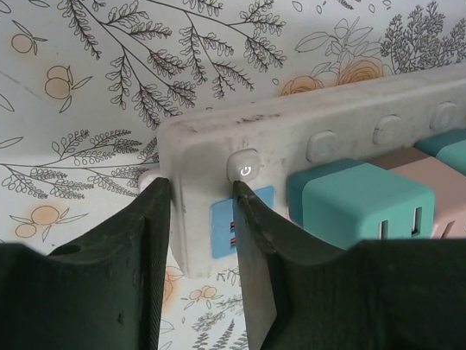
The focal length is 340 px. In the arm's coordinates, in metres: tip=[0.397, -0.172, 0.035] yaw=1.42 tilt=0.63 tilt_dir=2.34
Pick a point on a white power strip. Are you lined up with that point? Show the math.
White power strip: pixel (313, 130)
Going straight down, the gripper lands at: (200, 185)
Gap right in the picture ≈ 0.055 m
Gap up in the picture ≈ 0.020 m
Picture right, in the arm's axes = (cos(yaw), sin(yaw)) = (cos(1.42), sin(1.42)) = (0.150, 0.989)
Picture up, in the arm's axes = (-sin(yaw), cos(yaw)) = (-0.989, 0.150)
Move = gap right · picture right + gap up · picture up = 0.055 · (0.150, 0.989) + 0.020 · (-0.989, 0.150) = (-0.012, 0.057) m
Goal = tip + move = (0.397, -0.172) + (-0.012, 0.057) = (0.385, -0.115) m
Distance to move = √((-0.012)² + 0.057²) = 0.058 m
Lined up (within 0.02 m)? 0.058 ≥ 0.02, so no
